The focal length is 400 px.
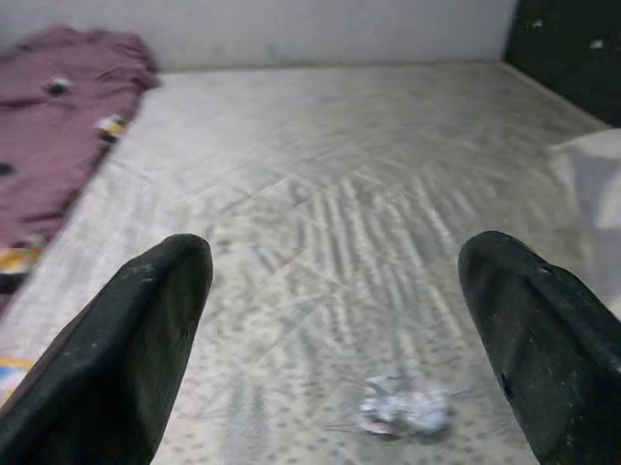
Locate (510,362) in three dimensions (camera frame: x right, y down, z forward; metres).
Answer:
(0.040, 0.026, 0.080)

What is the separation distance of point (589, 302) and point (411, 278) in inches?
22.09

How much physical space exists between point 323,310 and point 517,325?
0.500 meters

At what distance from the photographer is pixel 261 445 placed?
0.428 meters

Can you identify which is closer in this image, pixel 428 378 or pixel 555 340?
pixel 555 340

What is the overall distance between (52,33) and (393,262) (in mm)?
1264

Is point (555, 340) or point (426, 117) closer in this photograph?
point (555, 340)

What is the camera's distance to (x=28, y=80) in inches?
42.23

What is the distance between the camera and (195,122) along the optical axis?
103.4 cm

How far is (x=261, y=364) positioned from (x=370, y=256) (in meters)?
0.255

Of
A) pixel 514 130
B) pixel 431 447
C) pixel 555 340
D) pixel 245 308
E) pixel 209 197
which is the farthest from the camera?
pixel 514 130

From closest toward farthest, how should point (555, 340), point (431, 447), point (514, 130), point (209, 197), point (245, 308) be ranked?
point (555, 340)
point (431, 447)
point (245, 308)
point (209, 197)
point (514, 130)

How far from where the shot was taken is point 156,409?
7.3cm

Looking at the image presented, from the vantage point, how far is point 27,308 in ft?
1.902

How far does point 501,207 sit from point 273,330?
50.1 cm

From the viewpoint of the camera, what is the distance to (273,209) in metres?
0.750

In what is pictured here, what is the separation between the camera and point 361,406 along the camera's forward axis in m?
0.460

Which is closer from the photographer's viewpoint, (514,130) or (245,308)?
(245,308)

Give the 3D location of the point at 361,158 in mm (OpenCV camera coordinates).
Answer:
(110, -173, 893)

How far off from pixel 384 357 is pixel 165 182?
57.5cm

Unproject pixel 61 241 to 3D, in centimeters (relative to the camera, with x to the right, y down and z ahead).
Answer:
(-44.0, 1.1, 69.1)

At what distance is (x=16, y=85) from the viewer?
105.2 centimetres

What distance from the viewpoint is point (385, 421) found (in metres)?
0.444
